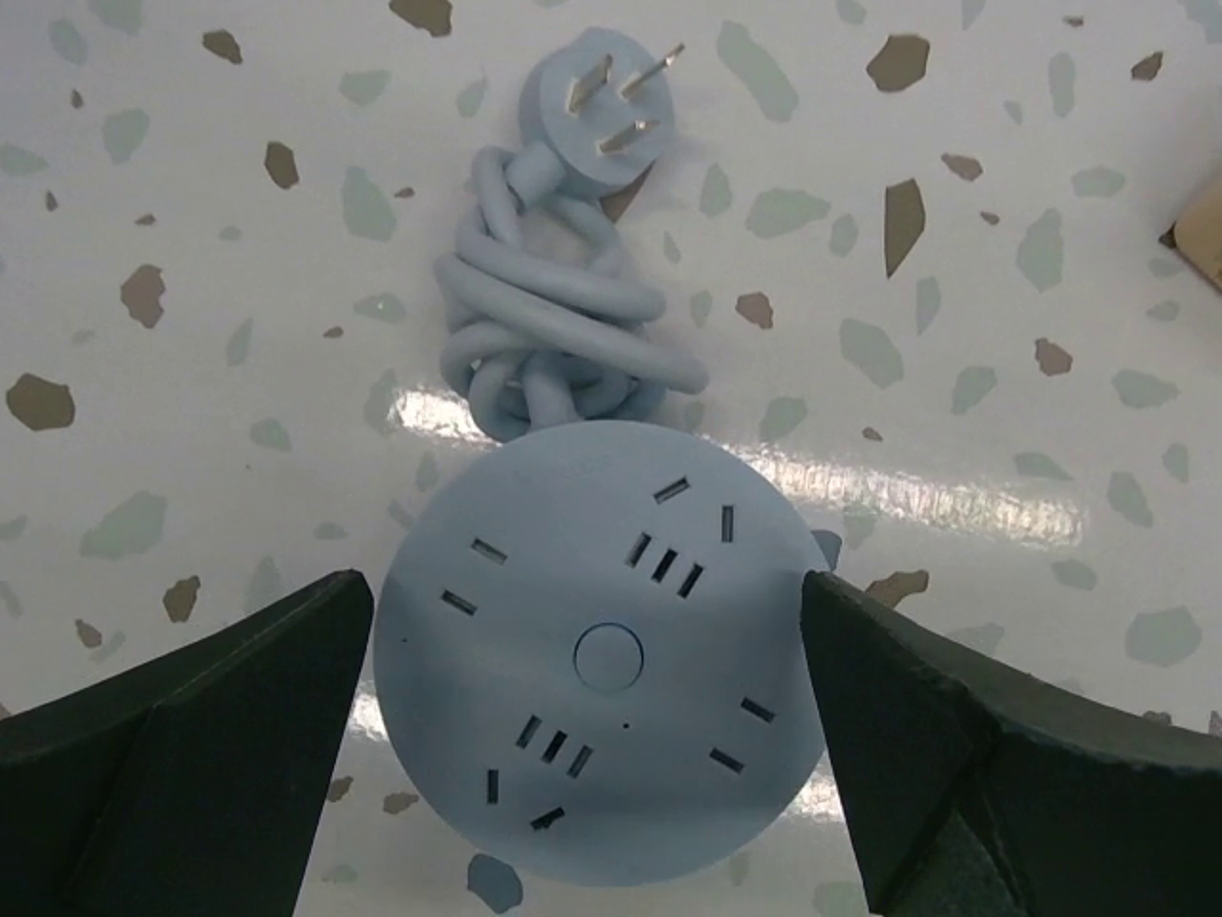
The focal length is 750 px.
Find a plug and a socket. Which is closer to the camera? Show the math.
Plug: at (596, 109), depth ≈ 18.0 cm
Socket: at (596, 698), depth ≈ 15.6 cm
Depths: 15.6 < 18.0
Answer: socket
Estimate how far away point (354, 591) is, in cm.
14.1
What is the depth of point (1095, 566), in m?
0.189
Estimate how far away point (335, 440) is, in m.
0.193
